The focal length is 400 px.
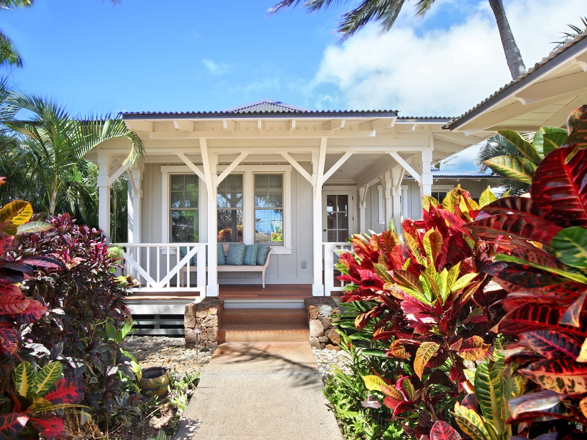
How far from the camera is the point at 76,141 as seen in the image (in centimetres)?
591

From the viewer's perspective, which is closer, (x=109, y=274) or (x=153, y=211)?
(x=109, y=274)

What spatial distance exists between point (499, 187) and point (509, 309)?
15.6 m

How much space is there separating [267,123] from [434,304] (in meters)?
4.75

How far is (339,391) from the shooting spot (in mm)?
3375

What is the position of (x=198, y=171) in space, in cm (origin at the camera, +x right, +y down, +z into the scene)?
(-156, -80, 641)

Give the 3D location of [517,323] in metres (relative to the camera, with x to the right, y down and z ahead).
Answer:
(0.53, 0.25, 0.99)

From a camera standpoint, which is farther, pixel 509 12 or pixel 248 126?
pixel 509 12

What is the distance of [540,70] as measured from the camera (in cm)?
350

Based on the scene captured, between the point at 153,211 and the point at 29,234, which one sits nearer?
the point at 29,234

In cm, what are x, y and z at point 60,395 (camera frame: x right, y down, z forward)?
(-86, 64, 139)

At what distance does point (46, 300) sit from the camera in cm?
232

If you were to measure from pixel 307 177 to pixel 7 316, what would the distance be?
214 inches

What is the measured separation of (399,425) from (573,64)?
304 centimetres

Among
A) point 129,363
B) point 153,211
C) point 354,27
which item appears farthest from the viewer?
point 354,27

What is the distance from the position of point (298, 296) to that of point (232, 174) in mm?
3283

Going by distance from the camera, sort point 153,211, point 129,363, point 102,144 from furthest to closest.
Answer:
point 153,211 > point 102,144 > point 129,363

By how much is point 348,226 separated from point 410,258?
396 inches

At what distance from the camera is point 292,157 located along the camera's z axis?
7128 millimetres

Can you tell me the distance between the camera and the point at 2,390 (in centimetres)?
132

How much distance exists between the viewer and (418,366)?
173cm

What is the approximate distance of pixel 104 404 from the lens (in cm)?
260

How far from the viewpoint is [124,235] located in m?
11.4
